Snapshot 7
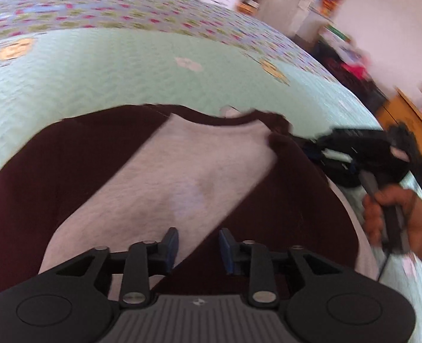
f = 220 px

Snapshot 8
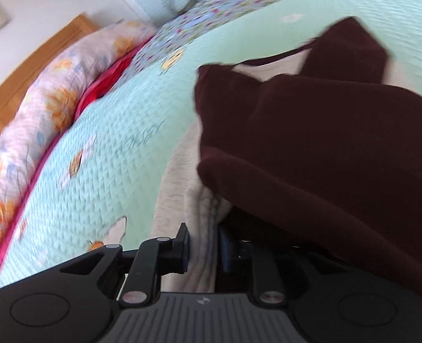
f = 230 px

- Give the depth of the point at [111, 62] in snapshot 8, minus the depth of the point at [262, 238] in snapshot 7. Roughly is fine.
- 87 centimeters
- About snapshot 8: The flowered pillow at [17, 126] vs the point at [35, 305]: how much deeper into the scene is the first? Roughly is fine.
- approx. 64 centimeters
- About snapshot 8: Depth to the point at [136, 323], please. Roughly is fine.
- approx. 5 centimeters
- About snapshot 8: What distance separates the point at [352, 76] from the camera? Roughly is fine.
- approx. 16 centimeters
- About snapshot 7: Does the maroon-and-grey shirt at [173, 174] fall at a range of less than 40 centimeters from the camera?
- yes
